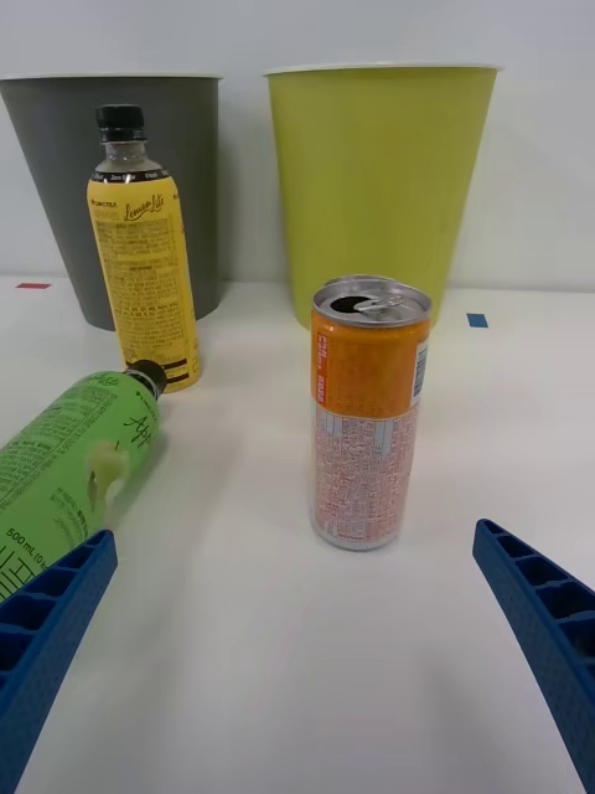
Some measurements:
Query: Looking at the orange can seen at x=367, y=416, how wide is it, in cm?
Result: 4.7 centimetres
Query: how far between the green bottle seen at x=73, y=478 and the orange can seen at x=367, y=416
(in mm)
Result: 146 millimetres
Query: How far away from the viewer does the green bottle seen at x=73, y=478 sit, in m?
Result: 0.237 metres
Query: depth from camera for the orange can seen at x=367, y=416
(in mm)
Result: 212 millimetres
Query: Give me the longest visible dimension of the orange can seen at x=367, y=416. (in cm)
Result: 14.2 centimetres
